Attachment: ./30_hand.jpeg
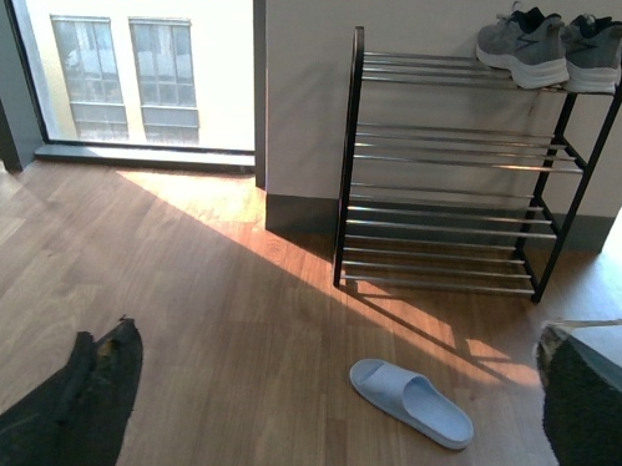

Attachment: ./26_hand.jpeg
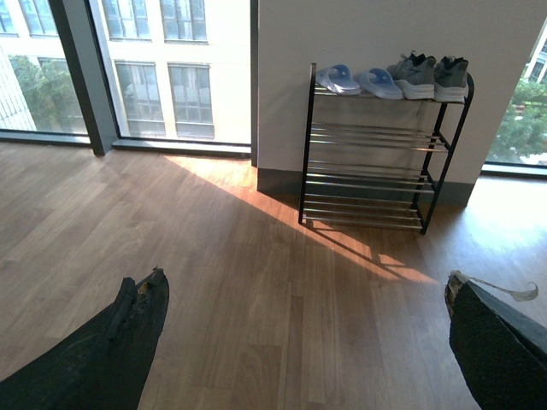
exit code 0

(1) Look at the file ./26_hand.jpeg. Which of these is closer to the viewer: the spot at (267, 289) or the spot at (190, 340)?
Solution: the spot at (190, 340)
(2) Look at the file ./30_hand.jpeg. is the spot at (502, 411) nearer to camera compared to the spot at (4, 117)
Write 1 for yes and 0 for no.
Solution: 1
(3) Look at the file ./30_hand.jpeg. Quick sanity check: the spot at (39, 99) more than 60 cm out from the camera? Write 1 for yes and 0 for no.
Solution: 1
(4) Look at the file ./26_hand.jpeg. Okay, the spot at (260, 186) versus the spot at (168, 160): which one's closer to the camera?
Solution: the spot at (260, 186)
